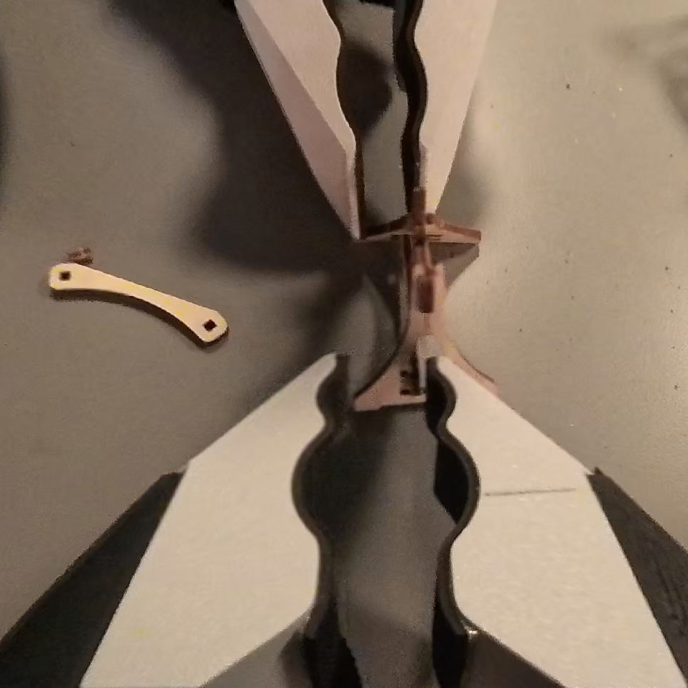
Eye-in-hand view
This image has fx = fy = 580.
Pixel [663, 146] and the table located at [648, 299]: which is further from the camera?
Pixel [663, 146]

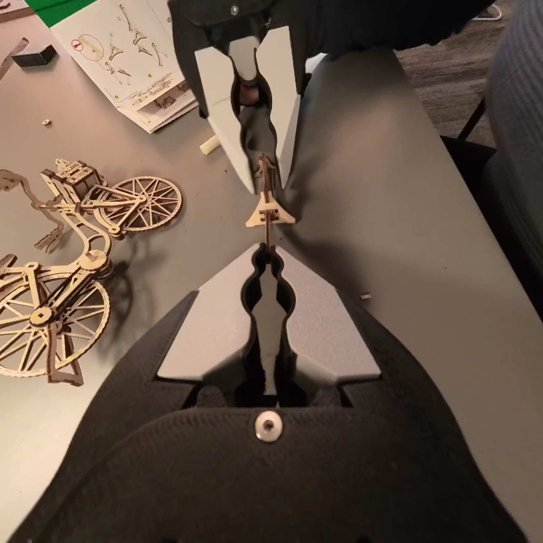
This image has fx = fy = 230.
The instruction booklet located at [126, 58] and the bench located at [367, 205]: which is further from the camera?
The instruction booklet

